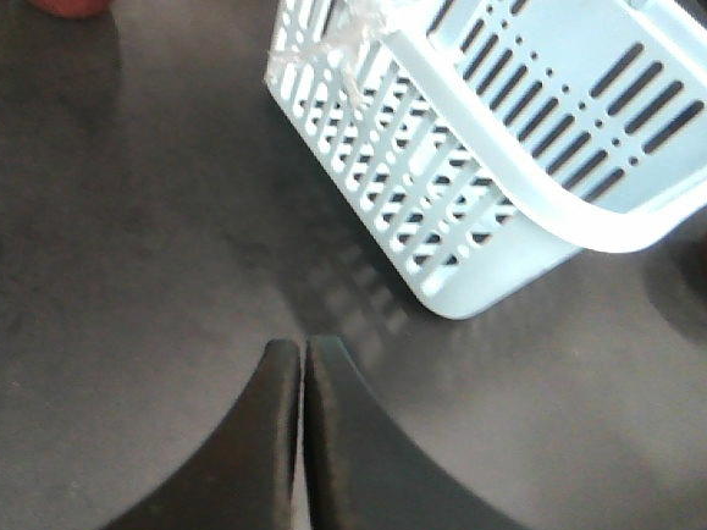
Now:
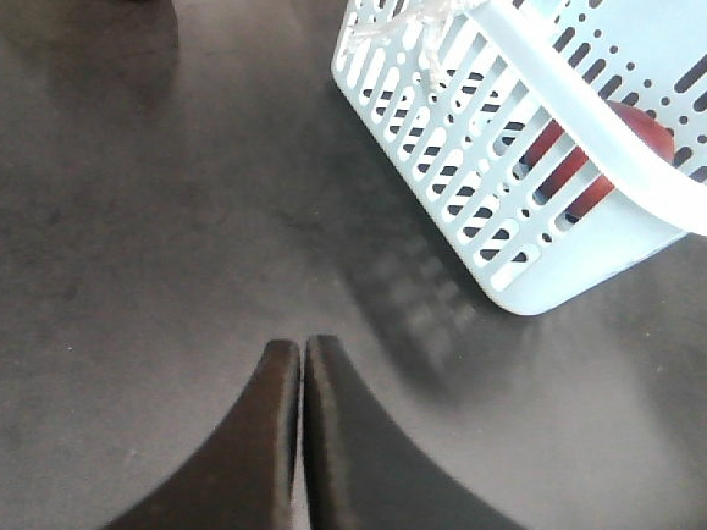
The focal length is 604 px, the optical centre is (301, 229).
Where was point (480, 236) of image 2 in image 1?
[413, 242]
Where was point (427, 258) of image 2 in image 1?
[362, 266]
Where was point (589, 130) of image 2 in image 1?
[492, 153]
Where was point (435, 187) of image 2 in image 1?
[369, 195]
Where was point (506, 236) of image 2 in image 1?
[437, 240]
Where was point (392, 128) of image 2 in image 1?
[326, 138]
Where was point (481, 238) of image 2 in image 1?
[414, 244]
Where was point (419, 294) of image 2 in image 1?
[354, 303]
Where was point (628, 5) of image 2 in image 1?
[546, 15]
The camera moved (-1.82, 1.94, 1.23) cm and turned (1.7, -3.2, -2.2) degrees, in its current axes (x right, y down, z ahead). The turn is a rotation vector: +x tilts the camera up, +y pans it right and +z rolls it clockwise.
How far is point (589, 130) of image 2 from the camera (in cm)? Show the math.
Match in image 1: (492, 153)
Lens distortion: small
Without the rotation = (492, 153) rotated by (-1.7, 3.2, 2.2) degrees = (532, 178)
Shift in x = 532 - 589 = -57 px
Pixels from centre = 532 - 301 = 231 px
Depth = (focal length * move right - pixels from centre * move ahead) / shift = (604 * (-1.82) - 231 * 1.23) / (-57) = (-1099.28 - 284.13) / (-57) = -1383.41 / (-57) = 24.3 cm
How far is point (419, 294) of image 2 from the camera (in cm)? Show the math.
Match in image 1: (354, 303)
Lens distortion: small
Without the rotation = (354, 303) rotated by (-1.7, 3.2, 2.2) degrees = (385, 324)
Shift in x = 385 - 419 = -34 px
Pixels from centre = 385 - 301 = 84 px
Depth = (focal length * move right - pixels from centre * move ahead) / shift = (604 * (-1.82) - 84 * 1.23) / (-34) = (-1099.28 - 103.32) / (-34) = -1202.6 / (-34) = 35.4 cm
